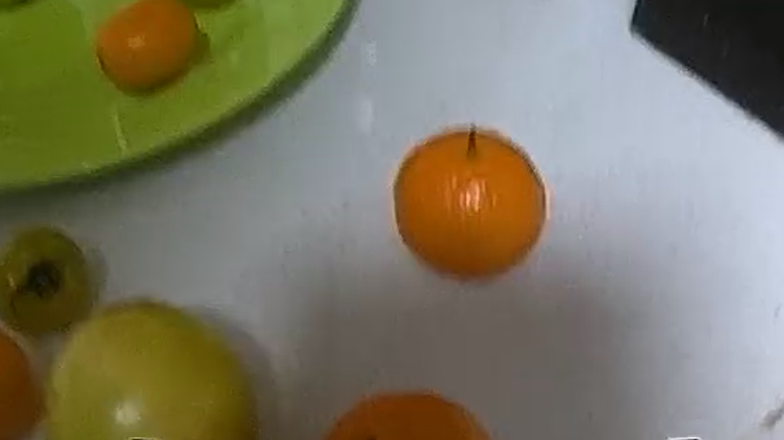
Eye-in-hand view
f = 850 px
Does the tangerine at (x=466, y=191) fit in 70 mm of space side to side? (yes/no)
yes
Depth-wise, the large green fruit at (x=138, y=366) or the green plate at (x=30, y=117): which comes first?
the large green fruit
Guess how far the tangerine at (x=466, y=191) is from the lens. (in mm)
216 mm
